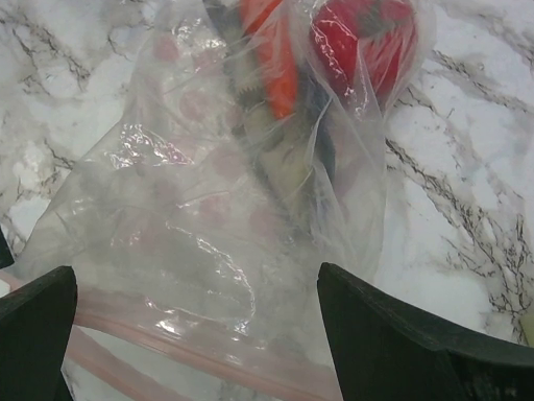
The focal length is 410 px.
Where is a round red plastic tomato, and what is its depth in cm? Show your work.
Location: (368, 21)
Edge pixels: (311, 30), (414, 53)
Span in the image = √((414 − 311)² + (53 − 30)²) = 106 px
Physical span ≈ 7.3 cm
Depth = focal length × physical span / span in the image = 410 × 7.3 / 106 = 28.2 cm
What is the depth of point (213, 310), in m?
0.31
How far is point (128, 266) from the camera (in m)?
0.32
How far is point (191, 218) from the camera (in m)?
0.32
